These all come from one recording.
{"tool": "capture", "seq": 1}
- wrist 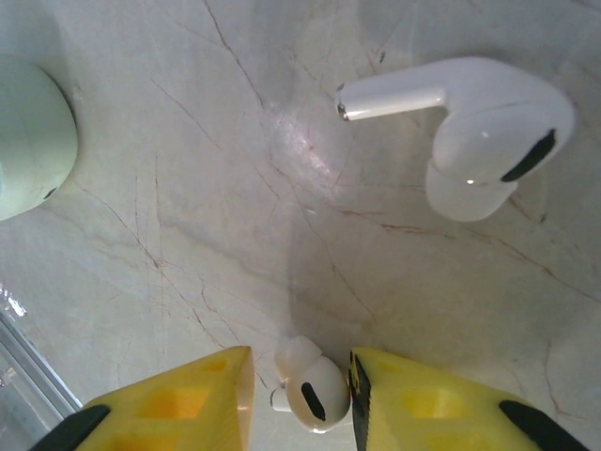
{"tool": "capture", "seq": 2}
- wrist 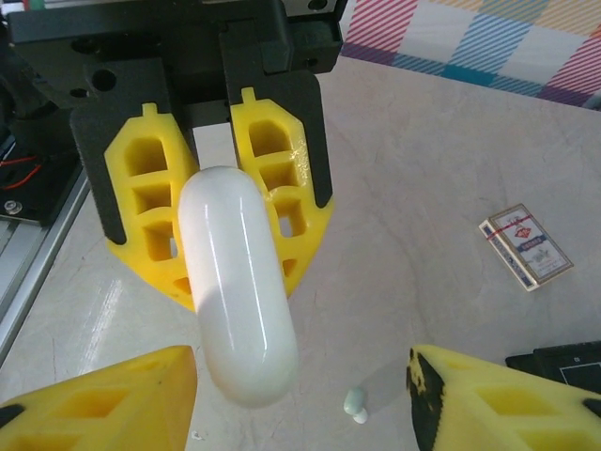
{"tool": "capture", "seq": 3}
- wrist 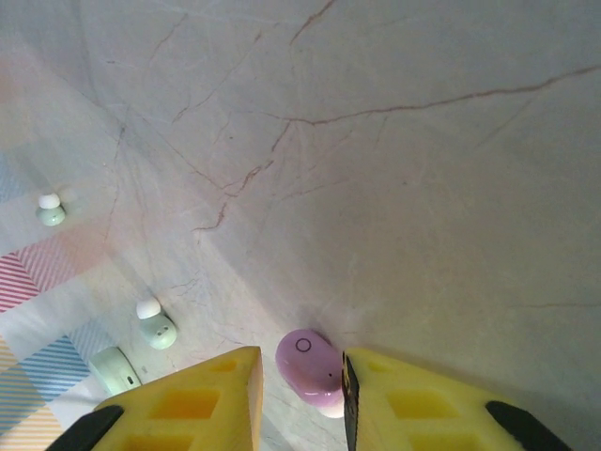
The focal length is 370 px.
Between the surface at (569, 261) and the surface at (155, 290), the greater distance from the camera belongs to the surface at (155, 290).
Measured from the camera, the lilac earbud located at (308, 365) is 95mm away.
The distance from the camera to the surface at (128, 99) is 120mm.
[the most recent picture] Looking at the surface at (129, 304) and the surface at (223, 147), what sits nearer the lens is the surface at (223, 147).
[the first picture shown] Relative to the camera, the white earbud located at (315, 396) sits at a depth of 88mm.
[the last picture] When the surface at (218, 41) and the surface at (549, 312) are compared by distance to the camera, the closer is the surface at (549, 312).
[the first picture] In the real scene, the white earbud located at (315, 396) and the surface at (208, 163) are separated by 62mm, point to point.
